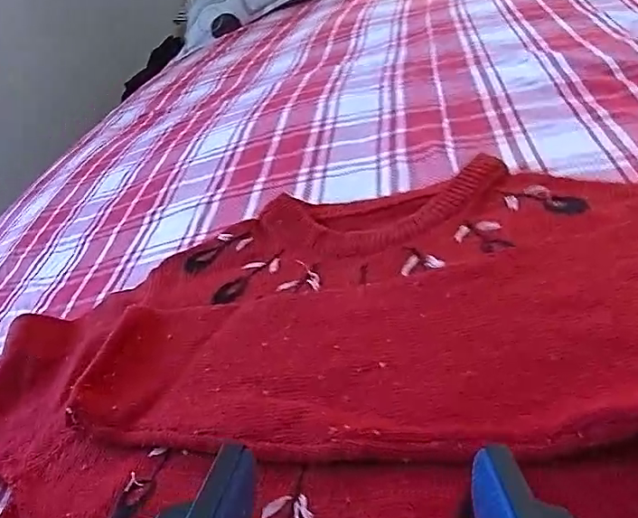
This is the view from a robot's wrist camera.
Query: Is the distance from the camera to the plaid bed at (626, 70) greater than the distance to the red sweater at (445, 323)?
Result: yep
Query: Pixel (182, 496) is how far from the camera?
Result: about 22.8 cm
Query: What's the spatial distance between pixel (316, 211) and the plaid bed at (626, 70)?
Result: about 30.6 cm
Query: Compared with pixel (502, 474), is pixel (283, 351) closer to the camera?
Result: nope
